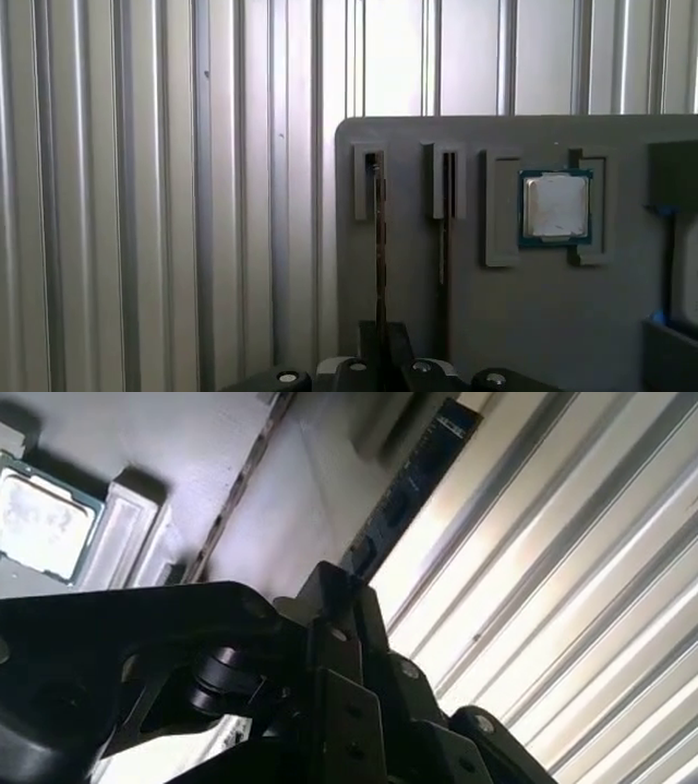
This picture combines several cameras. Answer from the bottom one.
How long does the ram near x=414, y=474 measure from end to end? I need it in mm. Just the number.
50
